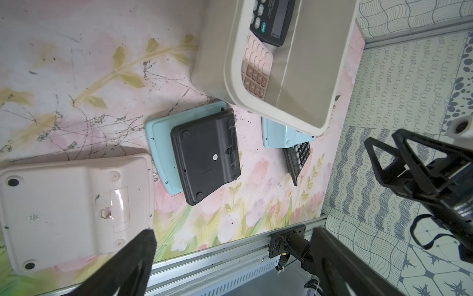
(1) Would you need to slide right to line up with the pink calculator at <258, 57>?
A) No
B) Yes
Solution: B)
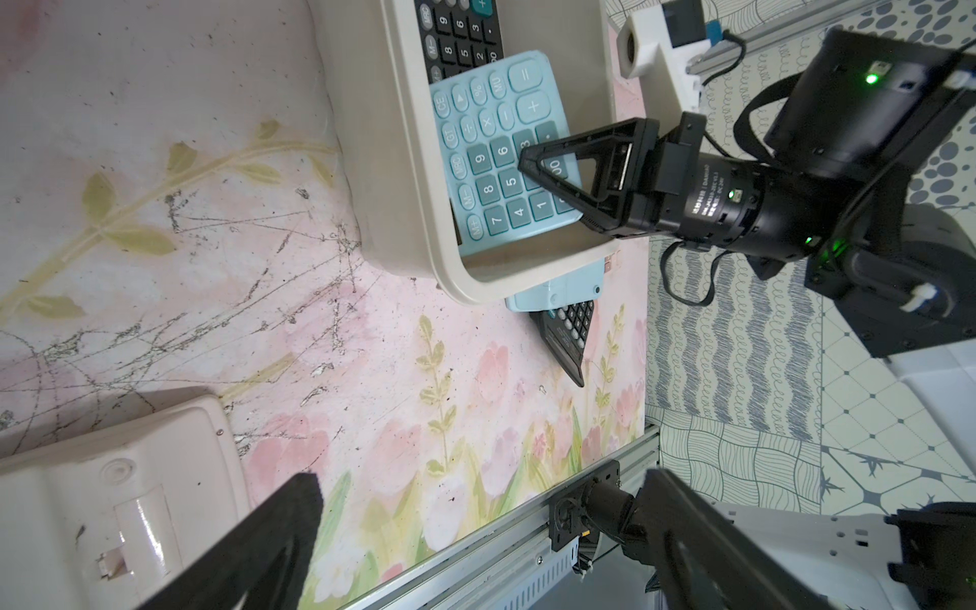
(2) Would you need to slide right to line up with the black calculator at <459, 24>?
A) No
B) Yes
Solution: A)
